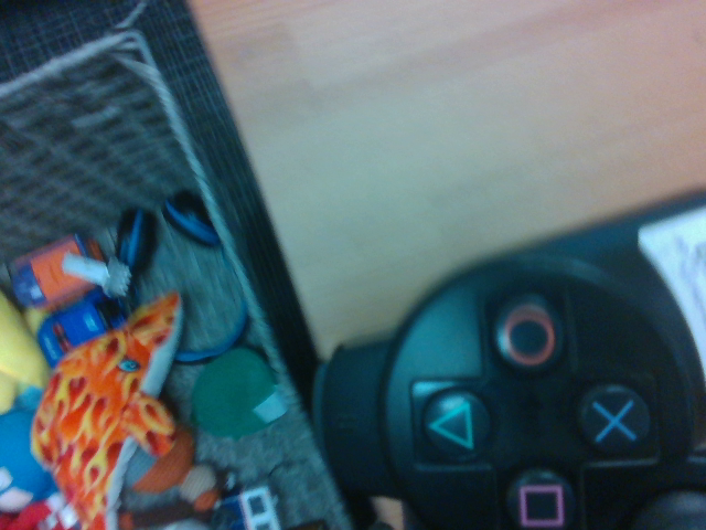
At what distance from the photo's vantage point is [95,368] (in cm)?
61.1

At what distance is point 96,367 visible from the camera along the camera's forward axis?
2.005ft

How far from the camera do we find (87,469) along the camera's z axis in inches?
24.11

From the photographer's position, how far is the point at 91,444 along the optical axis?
60.9 cm

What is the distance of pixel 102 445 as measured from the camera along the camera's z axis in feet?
1.999

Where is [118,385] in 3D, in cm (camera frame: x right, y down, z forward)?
(-21.4, 11.6, 61.1)

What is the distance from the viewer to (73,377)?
2.002 feet

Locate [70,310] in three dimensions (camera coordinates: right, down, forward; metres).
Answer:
(-0.271, 0.050, 0.641)

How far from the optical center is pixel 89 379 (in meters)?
0.609

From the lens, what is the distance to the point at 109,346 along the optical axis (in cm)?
61.7

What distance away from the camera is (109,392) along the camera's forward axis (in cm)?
60.9
